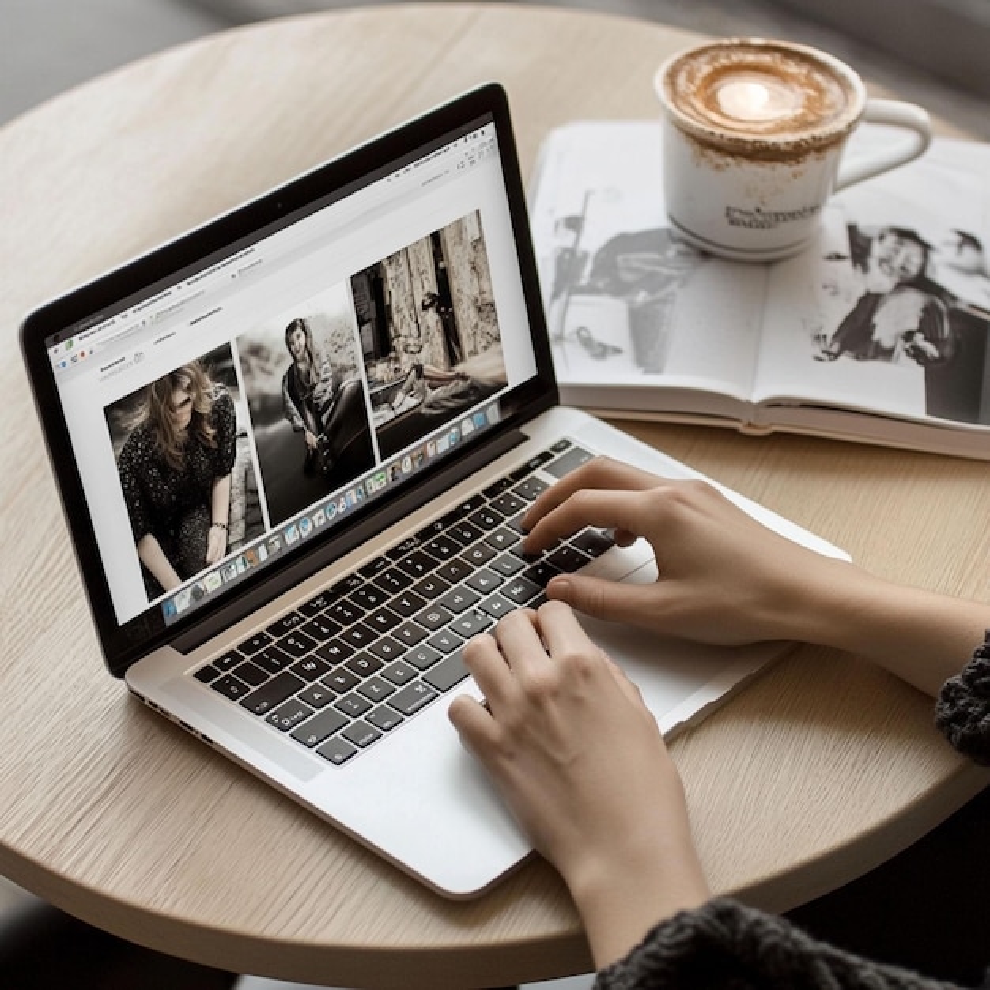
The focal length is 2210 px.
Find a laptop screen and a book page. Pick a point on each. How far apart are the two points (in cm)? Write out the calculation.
Laptop screen: at (290, 372), depth ≈ 101.1 cm
Book page: at (634, 272), depth ≈ 122.7 cm
Difference across the image ≈ 18.4 cm
Depth difference = 122.7 − 101.1 = 21.6 cm
Total distance = √(difference across the image² + depth difference²) = √(18.4² + 21.6²) = 28.4 cm
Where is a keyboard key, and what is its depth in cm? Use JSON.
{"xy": [272, 693], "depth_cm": 98.8}
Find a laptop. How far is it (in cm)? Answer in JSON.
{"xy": [343, 483], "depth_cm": 105.3}
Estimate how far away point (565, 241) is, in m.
1.251
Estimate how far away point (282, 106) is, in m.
1.354
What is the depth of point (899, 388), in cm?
114.2
